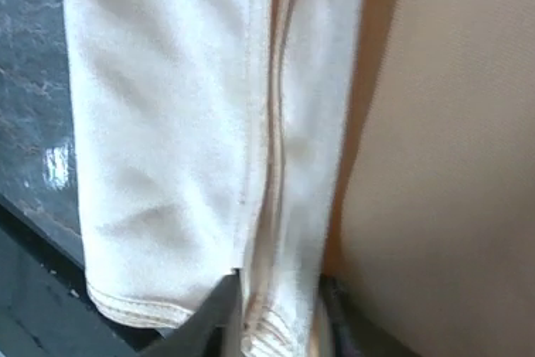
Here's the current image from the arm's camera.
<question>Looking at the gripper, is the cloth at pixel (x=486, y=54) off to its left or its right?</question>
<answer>Right</answer>
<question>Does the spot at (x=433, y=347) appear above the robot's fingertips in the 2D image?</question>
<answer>No</answer>
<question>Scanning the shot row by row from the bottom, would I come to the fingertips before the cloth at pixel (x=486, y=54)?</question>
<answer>Yes</answer>
